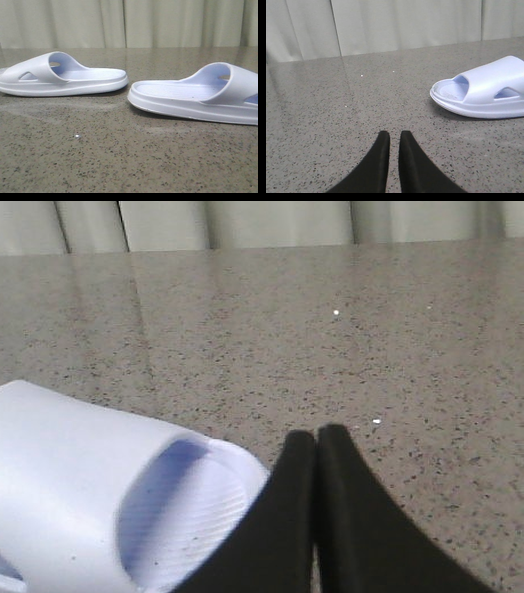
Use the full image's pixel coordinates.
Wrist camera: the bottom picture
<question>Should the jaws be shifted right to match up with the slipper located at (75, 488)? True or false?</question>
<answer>False.</answer>
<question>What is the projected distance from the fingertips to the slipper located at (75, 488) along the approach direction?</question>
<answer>Still 2.5 inches.</answer>
